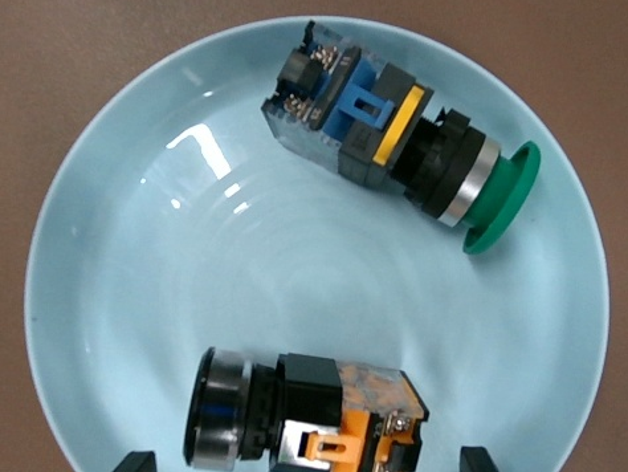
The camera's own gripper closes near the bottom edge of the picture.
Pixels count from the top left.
For alignment with the green-capped switch @ (398, 149), what lateral step should the arm take? Reply in plain English. Roughly 0.025 meters to the right.
For alignment with the plate @ (154, 287), what lateral step should the arm take? Reply in plain English. Roughly 0.056 meters to the left.
you're the gripper. is the orange switch @ (305, 422) less than 0.05 meters from your fingertips? (yes/no) Yes.
How much farther forward along the tool axis is the plate @ (154, 287) than the fingertips? Reply in plain English. 0.020 meters.
